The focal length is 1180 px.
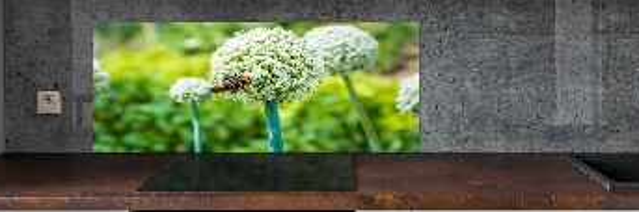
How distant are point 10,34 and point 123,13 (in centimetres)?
32

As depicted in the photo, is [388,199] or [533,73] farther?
[533,73]

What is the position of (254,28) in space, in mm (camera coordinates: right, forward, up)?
(-178, 3243, 212)

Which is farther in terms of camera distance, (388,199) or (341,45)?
(341,45)

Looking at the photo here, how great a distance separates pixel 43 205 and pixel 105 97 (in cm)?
80

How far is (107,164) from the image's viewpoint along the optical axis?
120 inches

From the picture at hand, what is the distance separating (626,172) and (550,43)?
1.35 feet

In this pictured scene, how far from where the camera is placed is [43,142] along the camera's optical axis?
10.8 ft

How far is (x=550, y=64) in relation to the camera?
127 inches

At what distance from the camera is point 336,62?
3.24 metres

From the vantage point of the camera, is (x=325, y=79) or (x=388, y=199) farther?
(x=325, y=79)

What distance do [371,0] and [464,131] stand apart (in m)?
0.44

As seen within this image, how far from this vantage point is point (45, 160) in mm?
3123

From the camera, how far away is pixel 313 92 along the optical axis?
326cm

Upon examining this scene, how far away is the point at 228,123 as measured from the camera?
3.27 metres

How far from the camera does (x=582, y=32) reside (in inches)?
127

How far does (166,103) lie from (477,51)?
34.2 inches

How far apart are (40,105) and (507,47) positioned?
1.29 meters

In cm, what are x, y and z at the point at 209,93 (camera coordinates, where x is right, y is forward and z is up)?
(-30, 326, 3)

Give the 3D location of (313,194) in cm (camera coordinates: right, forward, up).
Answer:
(-1, 250, -19)

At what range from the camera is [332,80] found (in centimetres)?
326
